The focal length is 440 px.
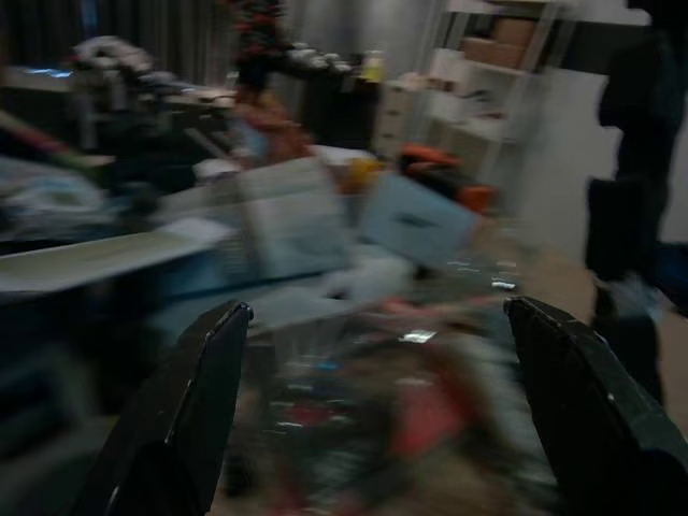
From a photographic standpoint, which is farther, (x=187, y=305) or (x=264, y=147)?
(x=264, y=147)

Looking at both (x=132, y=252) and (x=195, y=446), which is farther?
(x=132, y=252)

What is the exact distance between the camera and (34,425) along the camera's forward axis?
0.185 m

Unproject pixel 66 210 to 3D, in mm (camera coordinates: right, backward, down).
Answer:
(-181, -278, -29)

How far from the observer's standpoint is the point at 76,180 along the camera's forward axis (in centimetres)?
30.8

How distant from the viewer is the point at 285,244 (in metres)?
0.326

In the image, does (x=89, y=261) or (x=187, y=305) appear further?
(x=187, y=305)

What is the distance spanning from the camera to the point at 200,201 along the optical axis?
1.173 ft

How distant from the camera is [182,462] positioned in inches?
2.57

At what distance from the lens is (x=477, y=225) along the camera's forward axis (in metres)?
0.395

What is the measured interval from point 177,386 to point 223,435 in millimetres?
20

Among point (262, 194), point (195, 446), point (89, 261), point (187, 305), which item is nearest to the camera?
point (195, 446)

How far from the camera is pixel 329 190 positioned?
36.7 cm

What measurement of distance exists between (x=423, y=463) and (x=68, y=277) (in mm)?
179

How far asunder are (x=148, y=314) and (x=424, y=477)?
0.168m

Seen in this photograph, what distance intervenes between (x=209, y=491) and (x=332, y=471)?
0.443 feet

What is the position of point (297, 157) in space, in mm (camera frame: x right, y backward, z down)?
(-52, -439, -98)

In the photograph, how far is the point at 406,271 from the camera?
0.391 m

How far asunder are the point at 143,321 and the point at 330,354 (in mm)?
105

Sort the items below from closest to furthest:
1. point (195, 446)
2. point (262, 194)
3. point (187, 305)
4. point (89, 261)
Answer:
point (195, 446), point (89, 261), point (187, 305), point (262, 194)

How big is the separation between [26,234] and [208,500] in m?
0.248

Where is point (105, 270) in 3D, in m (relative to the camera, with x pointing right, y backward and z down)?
(-0.108, -0.193, 0.007)

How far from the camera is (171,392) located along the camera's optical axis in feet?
0.228
